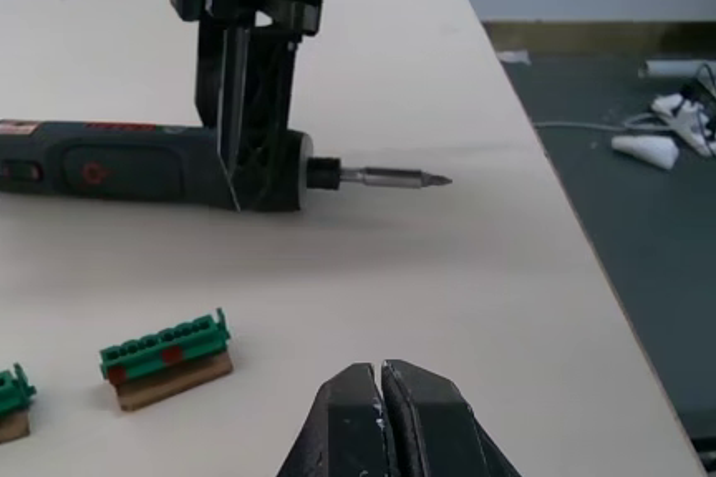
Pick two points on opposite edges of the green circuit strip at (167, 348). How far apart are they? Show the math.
Real size ≈ 4.6 cm
Endpoints: (101, 371), (226, 328)
Apparent size = √((226 - 101)² + (371 - 328)²) = 132 px
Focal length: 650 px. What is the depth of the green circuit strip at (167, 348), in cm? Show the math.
Distance from the camera = focal length × real size / apparent size = 650 × 4.6 / 132 = 22.7 cm
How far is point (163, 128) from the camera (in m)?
0.276
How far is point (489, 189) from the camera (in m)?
0.306
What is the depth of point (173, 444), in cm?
22.1
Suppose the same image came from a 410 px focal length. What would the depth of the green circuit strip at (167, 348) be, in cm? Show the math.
Distance from the camera = focal length × real size / apparent size = 410 × 4.6 / 132 = 14.3 cm
